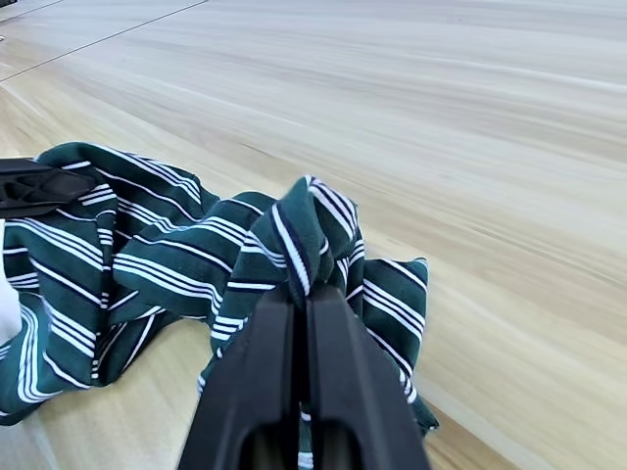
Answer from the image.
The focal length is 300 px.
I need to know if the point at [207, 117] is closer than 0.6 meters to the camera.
yes
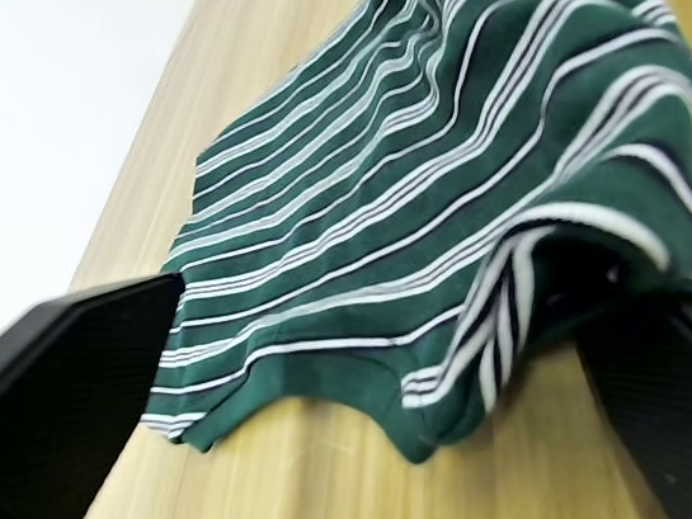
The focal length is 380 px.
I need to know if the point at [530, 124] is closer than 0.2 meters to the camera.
yes
